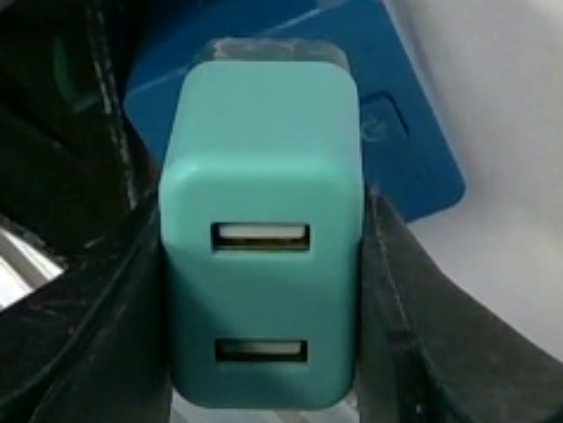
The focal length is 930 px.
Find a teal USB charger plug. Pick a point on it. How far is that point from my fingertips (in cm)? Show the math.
Where the fingertips would meet: pixel (268, 215), depth ≈ 14.9 cm
Teal USB charger plug: pixel (263, 185), depth ≈ 11.6 cm
Forward = object depth − fingertip depth = 11.6 − 14.9 = -3.3 cm
Right of the fingertips ≈ 0.1 cm
Down from the fingertips ≈ -0.8 cm
Distance = √(forward² + right² + down²) = √((-3.3)² + 0.1² + (-0.8)²) = 3.4 cm
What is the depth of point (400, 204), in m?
0.21
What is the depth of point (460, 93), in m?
0.26
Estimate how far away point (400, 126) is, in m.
0.20
